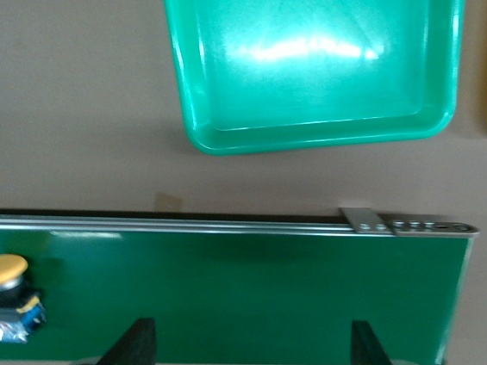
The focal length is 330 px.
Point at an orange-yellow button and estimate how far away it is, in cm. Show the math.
Position in the image: (14, 264)
Edges: (14, 255), (14, 279)
Span in pixels = 279 - 255 = 24 px
Real span: about 2.2 cm
Depth = focal length * real span / span in pixels = 330 * 2.2 / 24 = 30.3 cm
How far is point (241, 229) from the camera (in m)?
0.303
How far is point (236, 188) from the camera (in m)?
0.355
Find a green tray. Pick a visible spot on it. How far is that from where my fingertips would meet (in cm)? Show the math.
Where the fingertips would meet: pixel (255, 329), depth: about 16.4 cm
Green tray: pixel (277, 75), depth: about 31.8 cm
Forward = object depth - fingertip depth = 31.8 - 16.4 = 15.4 cm
Right of the fingertips: about 1.0 cm
Down from the fingertips: about -18.7 cm
Distance = sqrt(forward^2 + right^2 + down^2) = sqrt(15.4^2 + 1.0^2 + (-18.7)^2) = 24.2 cm
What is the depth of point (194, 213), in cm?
36.4
